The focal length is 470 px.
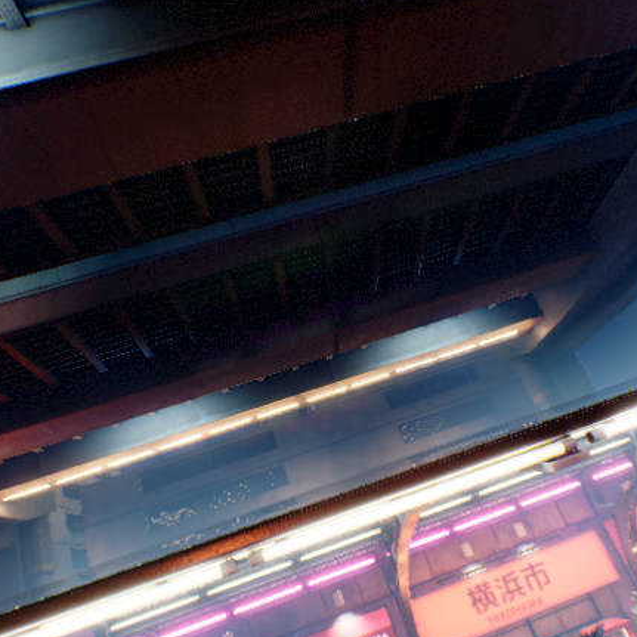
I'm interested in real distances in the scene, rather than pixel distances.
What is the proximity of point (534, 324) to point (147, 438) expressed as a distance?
20.4 meters

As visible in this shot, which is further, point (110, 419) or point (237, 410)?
point (237, 410)

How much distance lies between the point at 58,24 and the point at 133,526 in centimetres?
3459

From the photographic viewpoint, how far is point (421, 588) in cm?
1418

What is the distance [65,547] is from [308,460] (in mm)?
20847

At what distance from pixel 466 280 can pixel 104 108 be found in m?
14.4

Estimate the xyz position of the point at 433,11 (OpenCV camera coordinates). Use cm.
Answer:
(196, -511, 868)

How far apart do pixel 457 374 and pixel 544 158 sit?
26008mm

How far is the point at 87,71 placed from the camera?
7582 mm

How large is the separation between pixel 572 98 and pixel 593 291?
1029 centimetres

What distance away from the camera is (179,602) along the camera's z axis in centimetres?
1049

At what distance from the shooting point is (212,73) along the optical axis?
8.24 meters

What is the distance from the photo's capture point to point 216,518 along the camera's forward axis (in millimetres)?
34385

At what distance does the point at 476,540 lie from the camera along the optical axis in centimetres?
1485

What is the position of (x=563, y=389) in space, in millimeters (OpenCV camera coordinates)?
(14162, 4252, 26894)

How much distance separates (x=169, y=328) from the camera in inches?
675

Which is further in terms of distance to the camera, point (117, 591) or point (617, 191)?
point (617, 191)

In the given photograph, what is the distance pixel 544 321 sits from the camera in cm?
2431

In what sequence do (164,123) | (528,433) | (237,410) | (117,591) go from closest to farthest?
(117,591)
(528,433)
(164,123)
(237,410)

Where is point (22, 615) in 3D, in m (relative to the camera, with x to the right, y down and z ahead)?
(-1.64, 1.65, 2.45)

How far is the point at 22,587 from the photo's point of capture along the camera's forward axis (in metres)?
22.3

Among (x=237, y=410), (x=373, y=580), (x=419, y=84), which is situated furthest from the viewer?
(x=237, y=410)

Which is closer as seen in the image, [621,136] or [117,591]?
[117,591]
